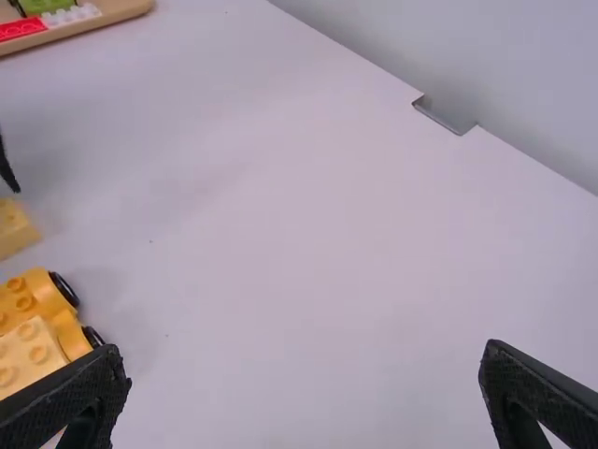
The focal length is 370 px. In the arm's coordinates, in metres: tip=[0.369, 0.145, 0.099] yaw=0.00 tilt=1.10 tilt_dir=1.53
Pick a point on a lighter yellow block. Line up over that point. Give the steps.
Lighter yellow block: at (20, 234)
Where the gripper would land: (287, 438)
Offset right in the picture ≈ -0.190 m
Offset up in the picture ≈ 0.122 m
Picture right, in the arm's axes = (cos(yaw), sin(yaw)) = (cos(0.00), sin(0.00)) = (1.000, 0.000)
Picture up, in the arm's axes = (-sin(yaw), cos(yaw)) = (0.000, 1.000)
Move = offset right × picture right + offset up × picture up = -0.190 × (1.000, 0.000) + 0.122 × (0.000, 1.000) = (-0.190, 0.122) m
New position = tip + move = (0.369, 0.145) + (-0.190, 0.122) = (0.179, 0.267) m
Length of the move = √((-0.190)² + 0.122²) = 0.226 m
Lined up already (within 0.02 m)? 0.226 ≥ 0.02, so no
